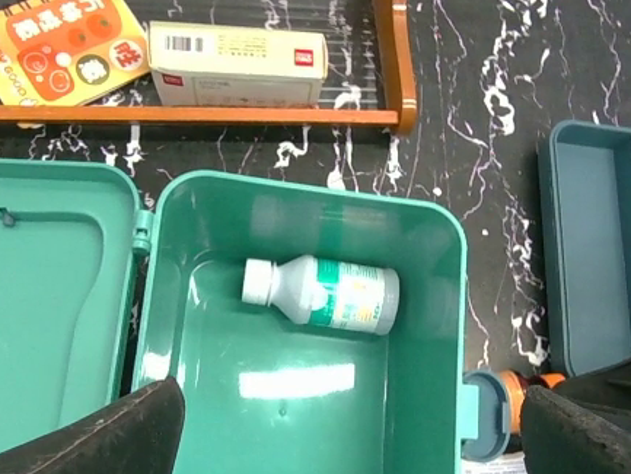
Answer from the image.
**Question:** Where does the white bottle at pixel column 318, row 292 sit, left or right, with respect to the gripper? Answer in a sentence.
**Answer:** For alignment with the white bottle at pixel column 318, row 292, the direction of travel is left.

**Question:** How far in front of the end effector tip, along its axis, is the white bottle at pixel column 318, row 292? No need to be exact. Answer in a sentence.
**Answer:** The white bottle at pixel column 318, row 292 lies ahead of the gripper tips, along the gripper axis, by 16 centimeters.

